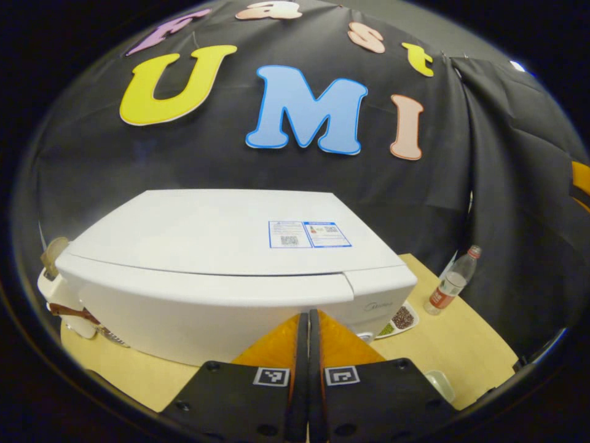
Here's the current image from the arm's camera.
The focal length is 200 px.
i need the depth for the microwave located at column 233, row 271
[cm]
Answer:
15.8 cm
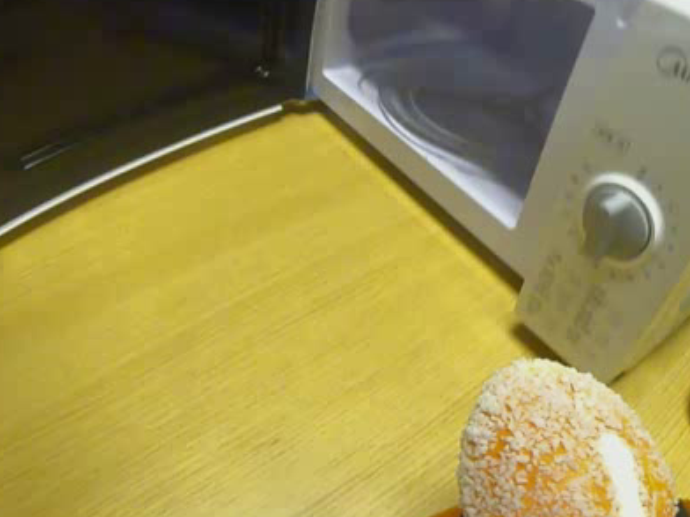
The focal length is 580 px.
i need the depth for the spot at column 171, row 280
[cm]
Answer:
35.8 cm
